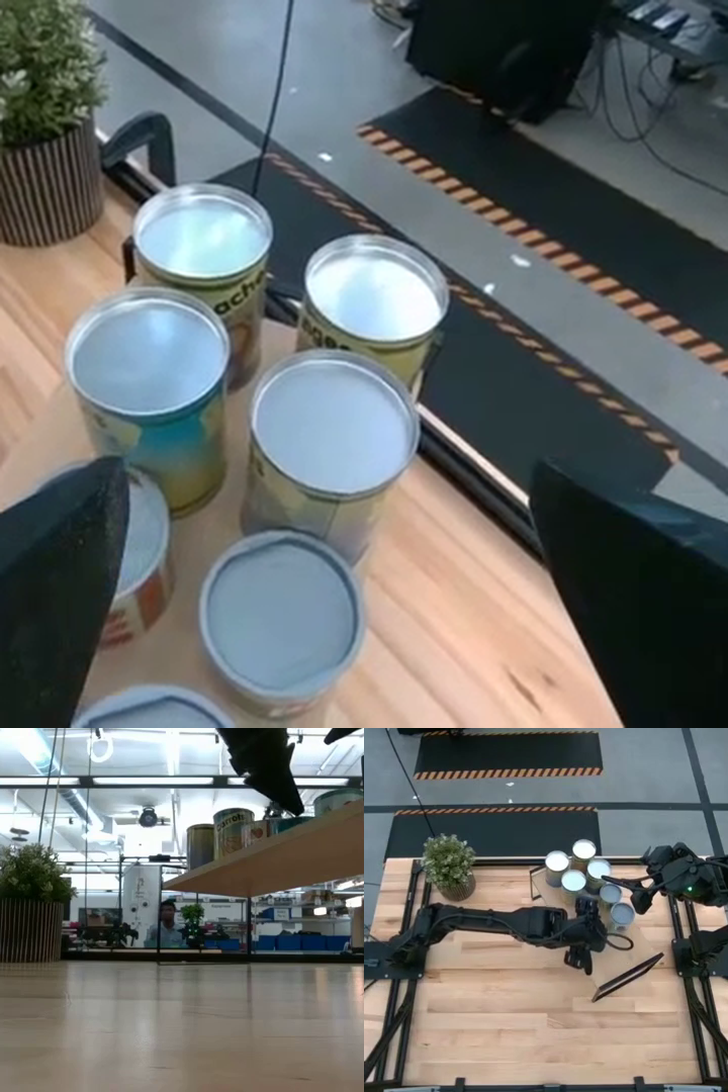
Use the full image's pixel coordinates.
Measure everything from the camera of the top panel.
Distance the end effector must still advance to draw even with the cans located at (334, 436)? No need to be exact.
14 centimeters
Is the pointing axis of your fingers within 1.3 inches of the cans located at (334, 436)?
no
